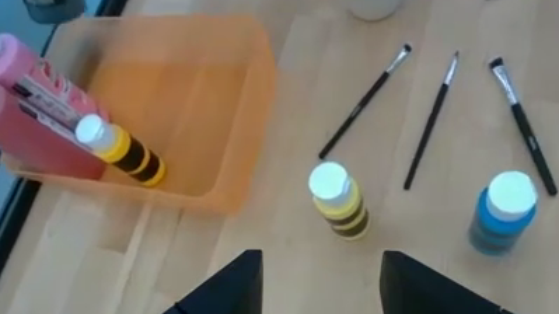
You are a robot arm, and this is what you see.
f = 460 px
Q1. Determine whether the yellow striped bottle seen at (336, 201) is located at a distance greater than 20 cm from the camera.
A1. yes

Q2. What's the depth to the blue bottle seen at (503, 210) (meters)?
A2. 0.266 m

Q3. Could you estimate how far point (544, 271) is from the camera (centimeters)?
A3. 33.1 cm

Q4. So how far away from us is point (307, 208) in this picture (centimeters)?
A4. 40.9 cm

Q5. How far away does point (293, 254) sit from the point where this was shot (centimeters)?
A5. 39.5 cm

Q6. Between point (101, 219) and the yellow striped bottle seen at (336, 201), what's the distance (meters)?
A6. 0.283 m

